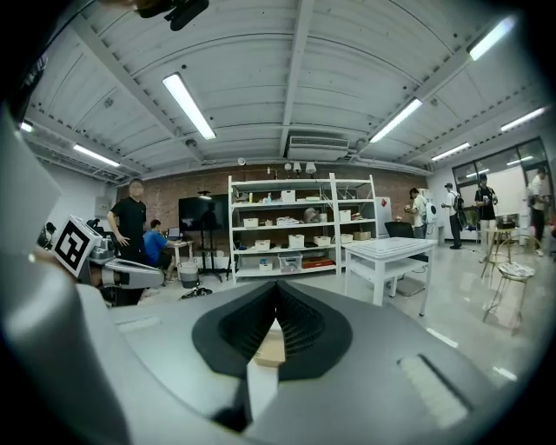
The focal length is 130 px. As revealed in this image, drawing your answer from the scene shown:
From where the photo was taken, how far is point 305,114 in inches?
78.92

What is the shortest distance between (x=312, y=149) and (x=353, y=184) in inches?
49.82

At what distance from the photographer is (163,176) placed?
293.7cm

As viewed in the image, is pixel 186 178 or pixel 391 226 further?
pixel 186 178

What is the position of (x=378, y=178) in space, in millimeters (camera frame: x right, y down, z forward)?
(3063, -1129, 3290)

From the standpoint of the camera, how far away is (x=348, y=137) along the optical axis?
2592mm

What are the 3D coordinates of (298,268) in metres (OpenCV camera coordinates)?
(0.406, 0.973, 2.303)

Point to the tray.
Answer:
(271, 348)

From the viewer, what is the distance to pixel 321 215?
2.603m

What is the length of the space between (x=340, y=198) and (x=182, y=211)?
370.6 cm

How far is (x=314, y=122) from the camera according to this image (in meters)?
2.201

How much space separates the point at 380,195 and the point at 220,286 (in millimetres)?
4632

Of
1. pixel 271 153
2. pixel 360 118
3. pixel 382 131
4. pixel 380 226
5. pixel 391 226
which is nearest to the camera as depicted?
pixel 391 226

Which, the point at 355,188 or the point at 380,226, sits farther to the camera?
the point at 355,188

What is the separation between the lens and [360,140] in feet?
6.978

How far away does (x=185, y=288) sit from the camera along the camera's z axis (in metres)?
1.912

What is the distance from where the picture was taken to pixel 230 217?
7.681ft

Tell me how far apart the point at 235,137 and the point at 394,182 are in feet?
15.678
